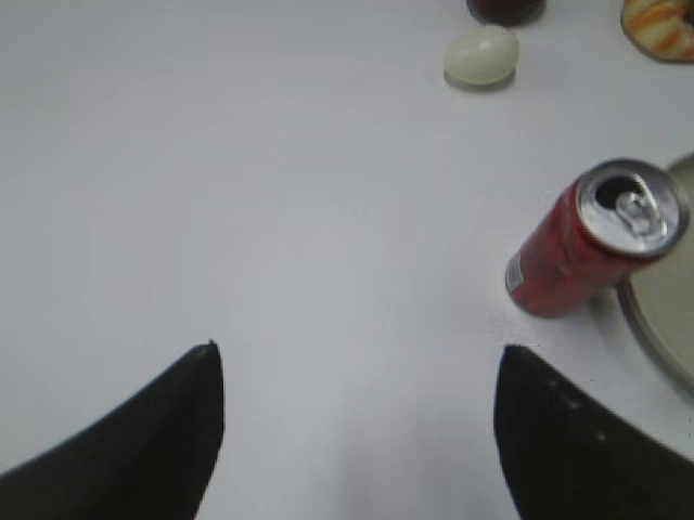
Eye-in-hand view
Q: What distance is the cola located at column 569, row 252 from the camera at? [centimetres]
A: 27.2
Q: Between point column 684, row 208 and point column 292, row 436, how much farther out is the latter? [centimetres]
A: 10.1
Q: i need the depth for point column 206, row 425
[centimetres]
A: 10.7
Q: Which is farther away in this picture, point column 639, row 423 or point column 557, row 476?
A: point column 639, row 423
Q: Checking: how far is point column 449, row 157 from my camera right now? [centimetres]
A: 42.1
Q: Depth estimate for point column 69, row 462, please. [centimetres]
A: 7.4
